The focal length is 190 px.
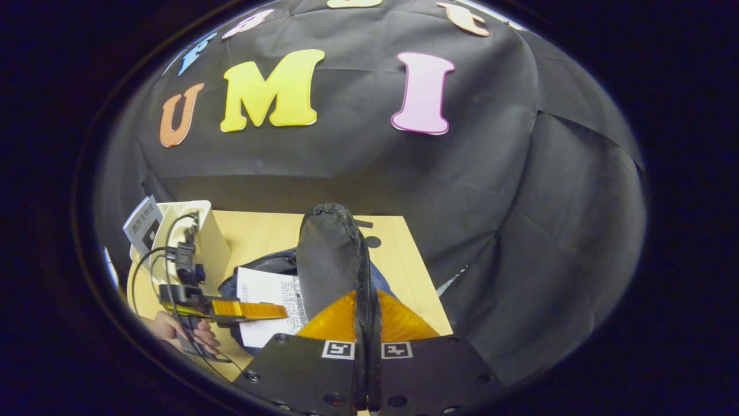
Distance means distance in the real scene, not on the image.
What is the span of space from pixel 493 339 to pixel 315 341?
1024 millimetres

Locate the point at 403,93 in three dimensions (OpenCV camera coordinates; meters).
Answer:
(0.108, -0.433, 0.413)

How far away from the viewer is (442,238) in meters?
0.810

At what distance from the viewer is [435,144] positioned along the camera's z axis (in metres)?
0.527

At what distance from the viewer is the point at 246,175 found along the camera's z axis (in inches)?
22.34

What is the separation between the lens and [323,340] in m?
0.070

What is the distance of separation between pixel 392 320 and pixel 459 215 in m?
0.735

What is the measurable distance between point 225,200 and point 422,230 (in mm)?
864

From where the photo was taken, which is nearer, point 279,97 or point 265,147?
point 279,97

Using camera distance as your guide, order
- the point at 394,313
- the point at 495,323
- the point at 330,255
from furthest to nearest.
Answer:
the point at 495,323, the point at 330,255, the point at 394,313

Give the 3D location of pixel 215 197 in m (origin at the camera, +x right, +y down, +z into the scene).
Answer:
(-0.651, -0.139, 0.619)

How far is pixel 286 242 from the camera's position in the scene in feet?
1.968

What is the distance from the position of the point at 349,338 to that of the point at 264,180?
26.33 inches

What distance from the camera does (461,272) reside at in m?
0.967

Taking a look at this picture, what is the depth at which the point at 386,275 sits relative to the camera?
20.95 inches

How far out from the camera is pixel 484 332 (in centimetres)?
69.1

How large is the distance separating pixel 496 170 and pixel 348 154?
55.6 cm

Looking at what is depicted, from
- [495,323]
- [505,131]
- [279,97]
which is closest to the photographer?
[279,97]

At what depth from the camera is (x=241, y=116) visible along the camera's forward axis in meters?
0.422

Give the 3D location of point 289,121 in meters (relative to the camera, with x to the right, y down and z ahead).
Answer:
(-0.233, -0.361, 0.464)

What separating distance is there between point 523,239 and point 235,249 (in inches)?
43.05

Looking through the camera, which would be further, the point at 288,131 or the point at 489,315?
the point at 489,315

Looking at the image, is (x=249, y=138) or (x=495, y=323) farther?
(x=495, y=323)
